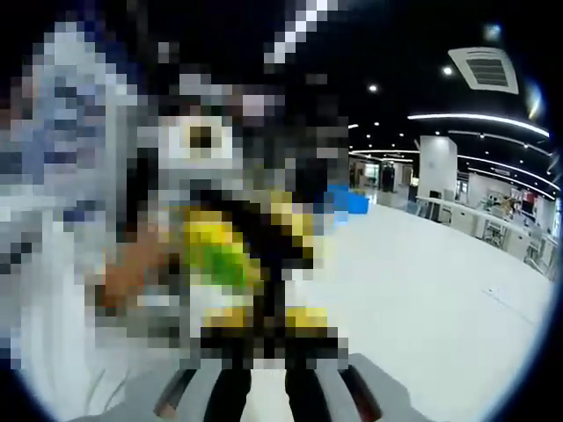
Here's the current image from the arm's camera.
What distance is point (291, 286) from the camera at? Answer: 33.4 centimetres
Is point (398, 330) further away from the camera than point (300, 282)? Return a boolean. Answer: false
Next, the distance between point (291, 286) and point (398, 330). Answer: 21.3 centimetres
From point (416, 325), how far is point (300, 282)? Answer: 23.9 centimetres
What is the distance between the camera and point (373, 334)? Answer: 20.1 centimetres
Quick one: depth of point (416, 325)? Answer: 19.3 centimetres
